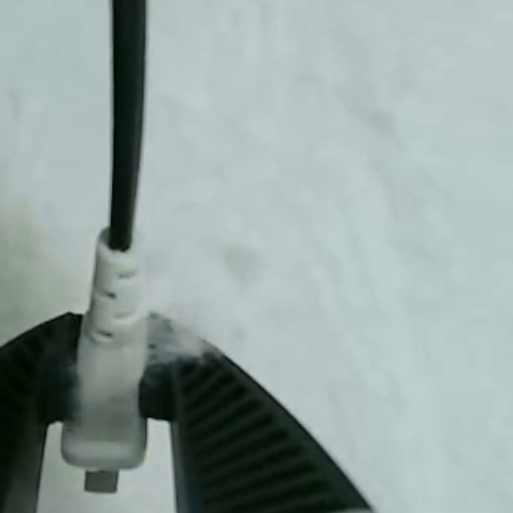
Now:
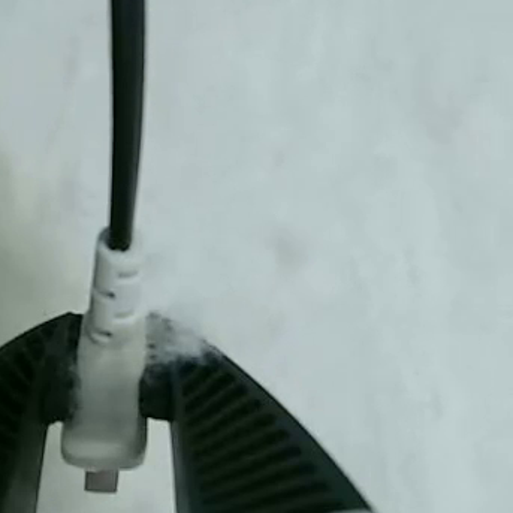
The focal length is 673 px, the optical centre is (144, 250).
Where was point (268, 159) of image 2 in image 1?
[217, 170]
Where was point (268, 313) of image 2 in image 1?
[234, 320]
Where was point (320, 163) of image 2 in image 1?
[268, 168]
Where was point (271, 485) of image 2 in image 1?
on the gripper
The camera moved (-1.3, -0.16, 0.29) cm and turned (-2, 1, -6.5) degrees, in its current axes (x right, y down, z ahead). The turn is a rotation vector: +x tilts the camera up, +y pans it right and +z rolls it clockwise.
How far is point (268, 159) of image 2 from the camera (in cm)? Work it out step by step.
Same point in image 1: (217, 170)
Lens distortion: small
Corrected for the turn = (217, 170) rotated by (2, -1, 6.5) degrees = (215, 154)
Parallax in x = 215 − 268 = -53 px
Pixels from centre = 215 − 144 = 71 px
Depth = (focal length × move right − pixels from centre × move ahead) ÷ parallax = (673 × (-1.3) − 71 × 0.29) ÷ (-53) = (-874.9 − 20.59) ÷ (-53) = -895.49 ÷ (-53) = 16.9 cm
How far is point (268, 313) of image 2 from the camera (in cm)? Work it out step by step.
Same point in image 1: (234, 320)
Lens distortion: small
Corrected for the turn = (234, 320) rotated by (2, -1, 6.5) degrees = (215, 305)
Parallax in x = 215 − 268 = -53 px
Pixels from centre = 215 − 144 = 71 px
Depth = (focal length × move right − pixels from centre × move ahead) ÷ parallax = (673 × (-1.3) − 71 × 0.29) ÷ (-53) = (-874.9 − 20.59) ÷ (-53) = -895.49 ÷ (-53) = 16.9 cm
